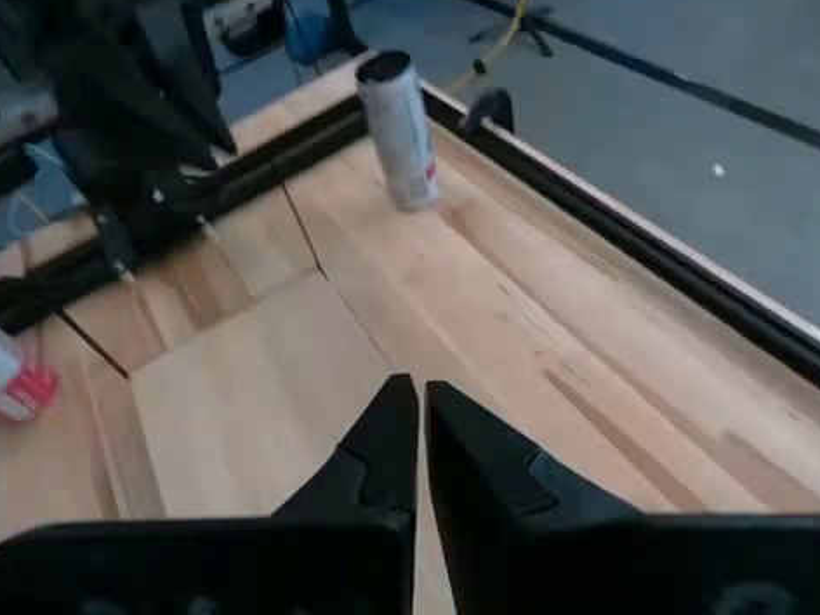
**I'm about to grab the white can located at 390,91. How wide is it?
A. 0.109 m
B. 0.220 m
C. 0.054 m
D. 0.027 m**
C.

